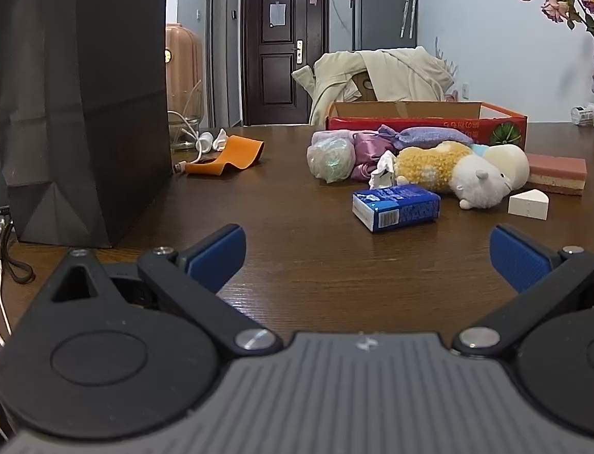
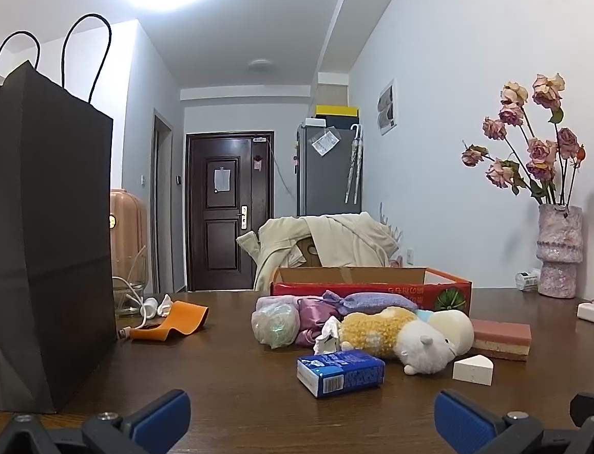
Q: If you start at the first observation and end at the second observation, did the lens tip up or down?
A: Up
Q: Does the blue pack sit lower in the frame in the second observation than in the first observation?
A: Yes
